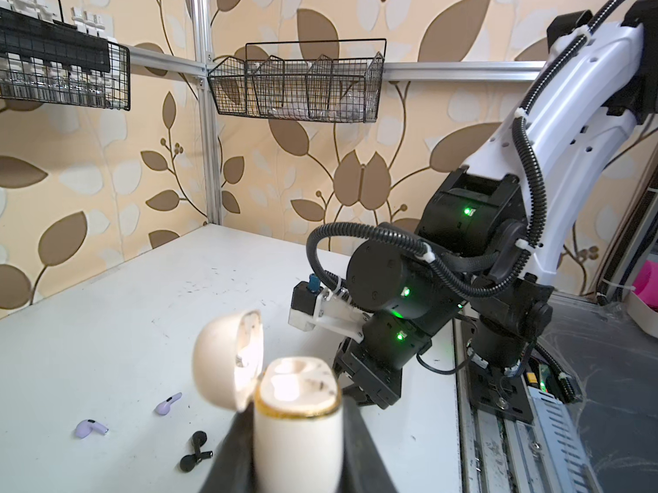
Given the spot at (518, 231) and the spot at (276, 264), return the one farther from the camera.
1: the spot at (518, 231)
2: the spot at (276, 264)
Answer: 2: the spot at (276, 264)
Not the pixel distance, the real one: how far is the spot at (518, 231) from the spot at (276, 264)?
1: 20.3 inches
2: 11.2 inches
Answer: 1: 20.3 inches
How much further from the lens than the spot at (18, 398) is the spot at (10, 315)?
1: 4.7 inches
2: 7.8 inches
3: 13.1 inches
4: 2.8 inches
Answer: 1: 4.7 inches
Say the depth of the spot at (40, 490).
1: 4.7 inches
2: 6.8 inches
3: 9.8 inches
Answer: 3: 9.8 inches
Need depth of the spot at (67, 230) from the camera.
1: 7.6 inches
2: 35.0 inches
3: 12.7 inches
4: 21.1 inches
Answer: 4: 21.1 inches
